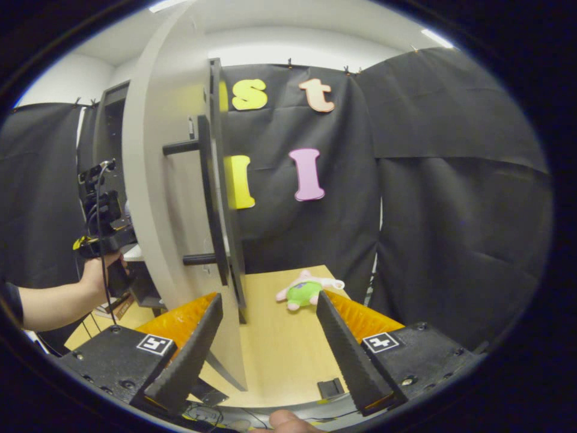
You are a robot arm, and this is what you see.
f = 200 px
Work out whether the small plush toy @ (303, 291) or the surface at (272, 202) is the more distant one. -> the surface at (272, 202)
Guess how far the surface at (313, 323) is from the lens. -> 21.6 inches
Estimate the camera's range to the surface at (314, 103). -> 35.4 inches
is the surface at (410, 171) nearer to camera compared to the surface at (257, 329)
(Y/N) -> N
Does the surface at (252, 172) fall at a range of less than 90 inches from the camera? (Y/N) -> Y
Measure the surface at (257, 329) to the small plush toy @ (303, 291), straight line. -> 8.3 inches
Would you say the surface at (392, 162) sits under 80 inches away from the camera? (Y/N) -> Y
